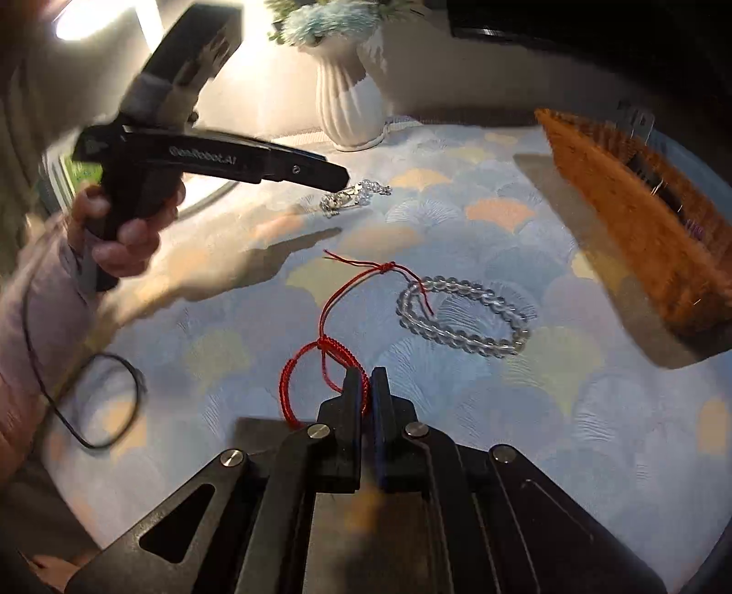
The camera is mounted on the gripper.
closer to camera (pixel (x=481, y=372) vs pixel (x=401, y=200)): pixel (x=481, y=372)
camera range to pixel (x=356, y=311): 16.1 centimeters
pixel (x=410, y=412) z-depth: 9.1 centimeters
